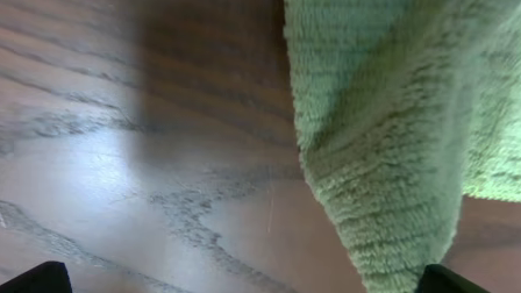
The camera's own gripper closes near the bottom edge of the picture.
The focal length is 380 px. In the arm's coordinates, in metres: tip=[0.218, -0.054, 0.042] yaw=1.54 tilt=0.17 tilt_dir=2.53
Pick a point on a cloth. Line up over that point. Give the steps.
Cloth: at (448, 30)
Going straight down, the gripper lands at: (224, 192)
Offset right in the picture ≈ 0.070 m
Offset up in the picture ≈ 0.062 m
Picture right, in the arm's axes = (cos(yaw), sin(yaw)) = (cos(1.54), sin(1.54)) = (0.031, 1.000)
Picture up, in the arm's axes = (-sin(yaw), cos(yaw)) = (-1.000, 0.031)
Move = offset right × picture right + offset up × picture up = 0.070 × (0.031, 1.000) + 0.062 × (-1.000, 0.031) = (-0.060, 0.072) m
Goal = tip + move = (0.218, -0.054) + (-0.060, 0.072) = (0.158, 0.018) m
Distance to move = √((-0.060)² + 0.072²) = 0.094 m
Lined up before the move (within 0.02 m)? 0.094 ≥ 0.02, so no
